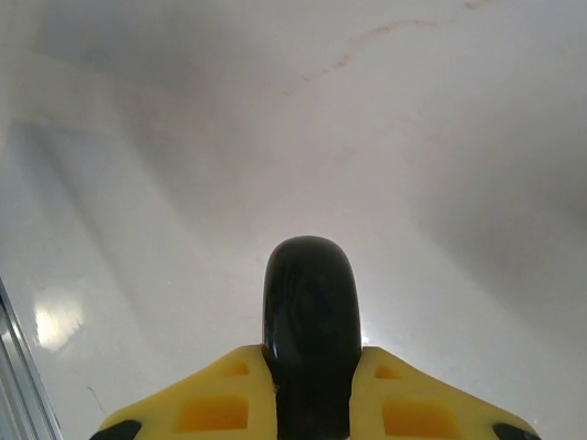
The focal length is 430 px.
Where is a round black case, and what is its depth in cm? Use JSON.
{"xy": [310, 296], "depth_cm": 8.5}
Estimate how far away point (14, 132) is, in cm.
39.2
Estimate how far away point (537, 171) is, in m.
0.13
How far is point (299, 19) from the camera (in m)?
0.19
